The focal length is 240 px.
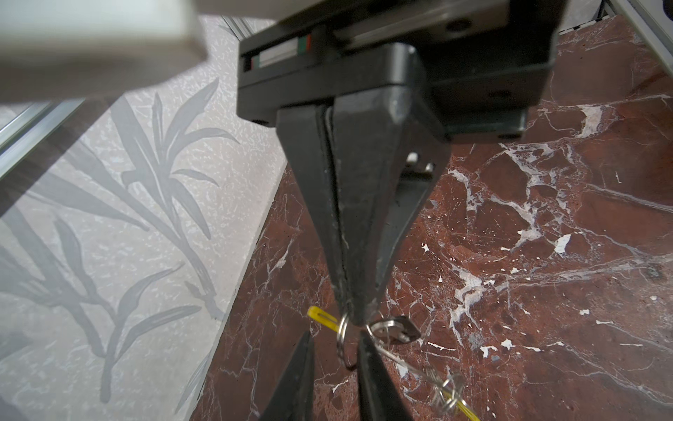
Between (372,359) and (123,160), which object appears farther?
(123,160)

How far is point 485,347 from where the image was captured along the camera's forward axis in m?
0.273

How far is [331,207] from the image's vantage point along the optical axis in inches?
3.18

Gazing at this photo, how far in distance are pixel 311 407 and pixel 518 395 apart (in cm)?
27.9

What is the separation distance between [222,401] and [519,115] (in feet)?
1.759

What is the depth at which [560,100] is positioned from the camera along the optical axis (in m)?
0.379

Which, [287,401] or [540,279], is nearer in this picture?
[287,401]

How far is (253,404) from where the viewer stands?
1.236ft

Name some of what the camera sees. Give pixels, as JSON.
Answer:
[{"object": "keys", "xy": [396, 330]}, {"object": "small metal ring", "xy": [341, 341]}]

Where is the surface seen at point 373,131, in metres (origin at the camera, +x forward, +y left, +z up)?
(0.063, -0.010, 0.020)

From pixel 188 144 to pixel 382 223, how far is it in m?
0.557

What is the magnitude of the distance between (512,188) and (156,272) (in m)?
0.615

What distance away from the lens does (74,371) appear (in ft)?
1.120

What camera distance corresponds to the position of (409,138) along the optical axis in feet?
0.219

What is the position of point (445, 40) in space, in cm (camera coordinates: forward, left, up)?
(6.3, -3.0, 4.2)

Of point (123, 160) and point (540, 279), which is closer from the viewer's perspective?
point (540, 279)

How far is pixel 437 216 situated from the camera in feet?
1.257

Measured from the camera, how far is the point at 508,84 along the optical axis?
0.067 meters
